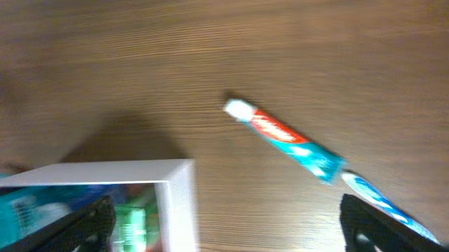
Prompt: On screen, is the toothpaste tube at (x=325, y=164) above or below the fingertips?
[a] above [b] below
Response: a

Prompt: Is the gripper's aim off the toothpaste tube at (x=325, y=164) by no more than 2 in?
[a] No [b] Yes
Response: a

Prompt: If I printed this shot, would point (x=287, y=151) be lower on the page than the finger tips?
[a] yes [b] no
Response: b

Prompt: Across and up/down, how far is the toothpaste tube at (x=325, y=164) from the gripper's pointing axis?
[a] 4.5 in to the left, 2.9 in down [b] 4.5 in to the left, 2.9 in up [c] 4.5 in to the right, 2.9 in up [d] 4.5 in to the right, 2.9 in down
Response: d

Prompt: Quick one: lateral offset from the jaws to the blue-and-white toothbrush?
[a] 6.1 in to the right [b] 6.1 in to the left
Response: a

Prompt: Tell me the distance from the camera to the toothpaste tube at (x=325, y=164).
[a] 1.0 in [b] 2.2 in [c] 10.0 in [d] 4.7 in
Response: c

